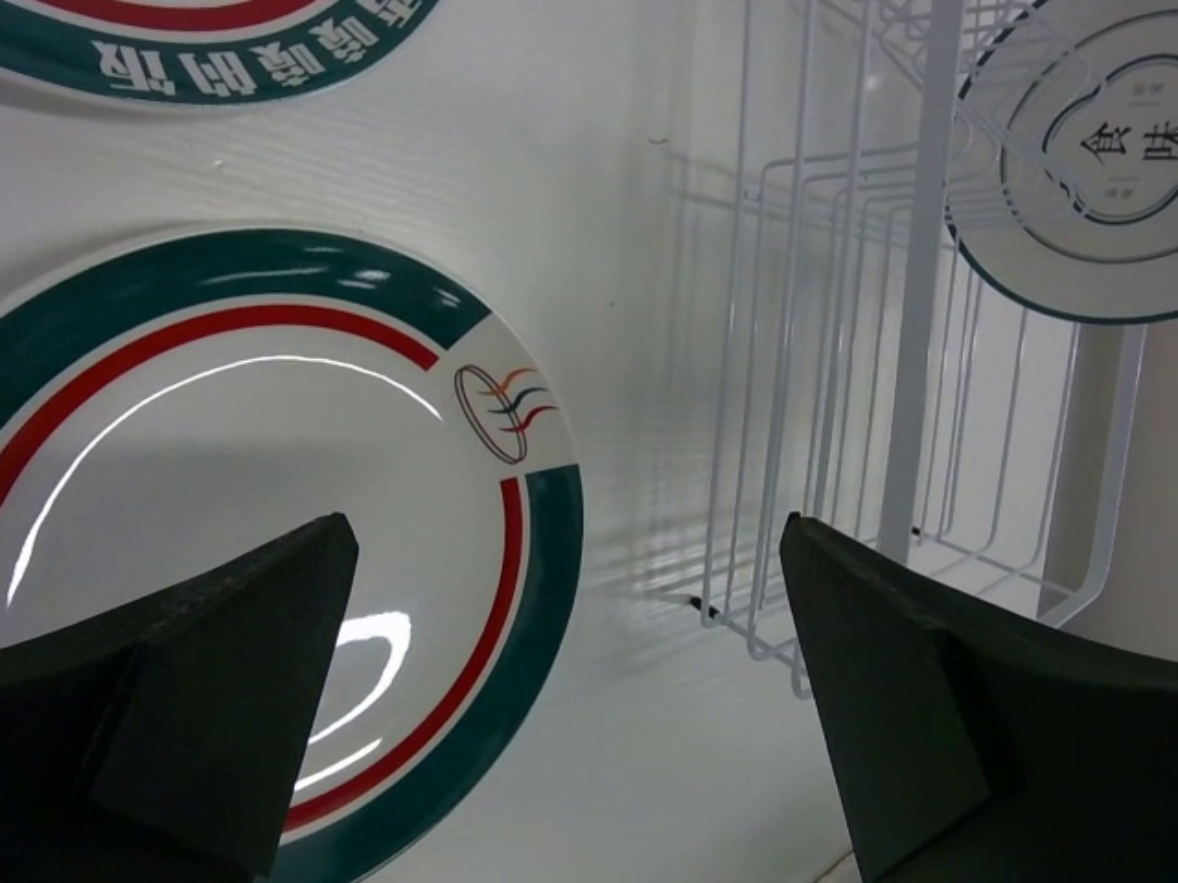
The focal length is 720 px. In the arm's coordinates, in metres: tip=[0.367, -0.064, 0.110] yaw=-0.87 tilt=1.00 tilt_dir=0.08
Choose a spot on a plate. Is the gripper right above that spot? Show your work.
Plate: pixel (214, 387)
Spot straight below the gripper: (354, 475)
Gap right in the picture ≈ -0.039 m
Gap up in the picture ≈ 0.030 m
Picture right, in the arm's axes = (cos(yaw), sin(yaw)) = (cos(-0.87), sin(-0.87)) = (0.645, -0.764)
Picture up, in the arm's axes = (-sin(yaw), cos(yaw)) = (0.764, 0.645)
Move = gap right · picture right + gap up · picture up = -0.039 · (0.645, -0.764) + 0.030 · (0.764, 0.645) = (-0.002, 0.049) m
New position = tip + move = (0.367, -0.064) + (-0.002, 0.049) = (0.365, -0.015) m
Distance to move = √((-0.002)² + 0.049²) = 0.049 m
Lined up (within 0.02 m)? 0.049 ≥ 0.02, so no
